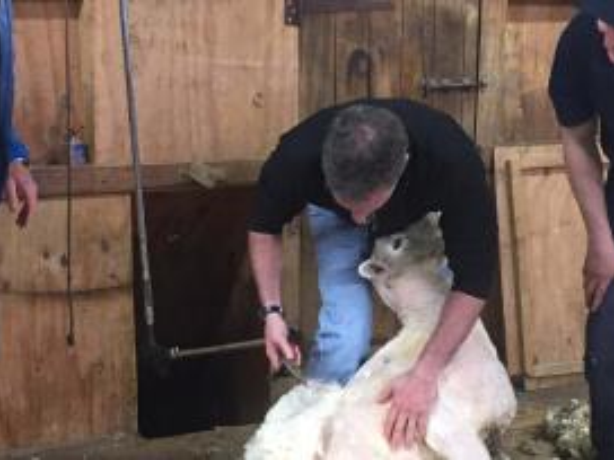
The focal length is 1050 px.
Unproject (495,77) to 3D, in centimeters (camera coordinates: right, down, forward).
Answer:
(63, -51, 349)

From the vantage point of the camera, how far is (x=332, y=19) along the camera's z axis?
3.20m

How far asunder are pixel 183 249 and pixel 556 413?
1.35 meters

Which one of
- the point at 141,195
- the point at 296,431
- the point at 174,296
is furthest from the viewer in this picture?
the point at 174,296

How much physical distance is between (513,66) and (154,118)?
125cm

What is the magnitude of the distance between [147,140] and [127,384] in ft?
2.46

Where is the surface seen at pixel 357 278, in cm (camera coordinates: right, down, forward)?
(13, 12, 267)

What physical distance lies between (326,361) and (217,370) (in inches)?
65.5

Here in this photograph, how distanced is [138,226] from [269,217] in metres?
0.65

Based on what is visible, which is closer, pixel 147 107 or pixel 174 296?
pixel 147 107

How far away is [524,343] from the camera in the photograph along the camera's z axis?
3.62 meters

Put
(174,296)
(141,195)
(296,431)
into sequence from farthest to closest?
1. (174,296)
2. (141,195)
3. (296,431)

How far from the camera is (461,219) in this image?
2.32m

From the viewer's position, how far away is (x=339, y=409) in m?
2.40

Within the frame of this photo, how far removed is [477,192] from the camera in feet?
7.67

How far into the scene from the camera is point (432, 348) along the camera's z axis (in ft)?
7.75

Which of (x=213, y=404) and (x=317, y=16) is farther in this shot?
(x=213, y=404)

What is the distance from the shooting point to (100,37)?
290cm

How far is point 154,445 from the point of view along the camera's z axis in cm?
319

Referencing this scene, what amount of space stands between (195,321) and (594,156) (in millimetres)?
1704

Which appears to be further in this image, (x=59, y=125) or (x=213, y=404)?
(x=213, y=404)

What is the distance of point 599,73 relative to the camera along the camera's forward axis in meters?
2.49

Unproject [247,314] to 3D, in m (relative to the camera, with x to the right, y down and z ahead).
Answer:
(-0.20, 0.29, 3.57)
